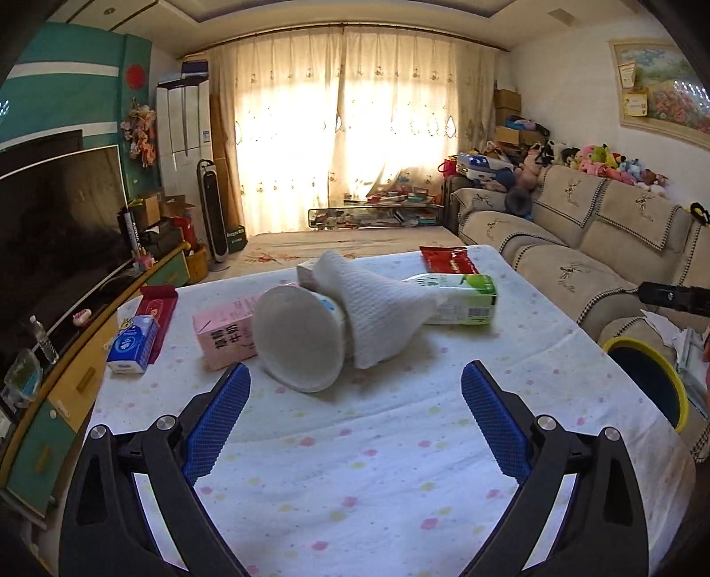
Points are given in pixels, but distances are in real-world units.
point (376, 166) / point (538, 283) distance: 1.98 meters
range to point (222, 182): 2.24 meters
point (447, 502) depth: 0.13 meters
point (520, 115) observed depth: 2.03 meters
